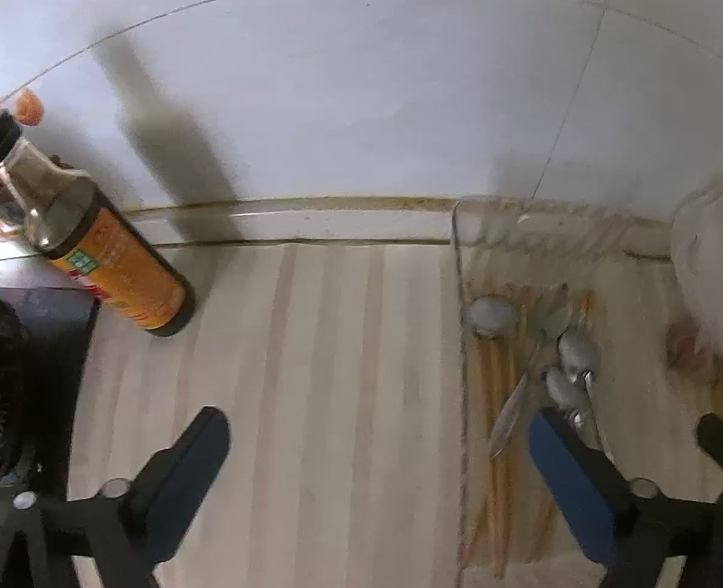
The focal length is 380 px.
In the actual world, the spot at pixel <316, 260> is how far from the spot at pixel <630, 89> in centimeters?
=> ~28.5 centimeters
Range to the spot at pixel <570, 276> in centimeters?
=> ~29.8 centimeters
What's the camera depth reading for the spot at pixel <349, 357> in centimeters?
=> ~29.1 centimeters
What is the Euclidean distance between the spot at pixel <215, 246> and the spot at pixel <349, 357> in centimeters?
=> ~17.6 centimeters
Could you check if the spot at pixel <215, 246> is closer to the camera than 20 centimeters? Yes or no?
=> no
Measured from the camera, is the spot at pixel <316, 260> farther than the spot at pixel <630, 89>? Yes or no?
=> yes
